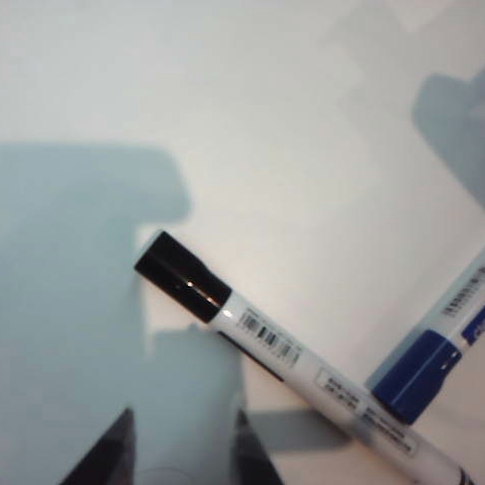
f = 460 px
Left or right of the claw is the blue marker seen at column 475, row 302? right
Left or right: where is the black cap seen at column 167, row 263 relative to the jaws? left
Moving forward 0.049m along where it's aimed, does the hand stay short of the black cap seen at column 167, row 263? yes
Approach-axis distance from fingertips to the blue marker seen at column 475, row 302, please. Answer in m. No need to be exact. 0.07m
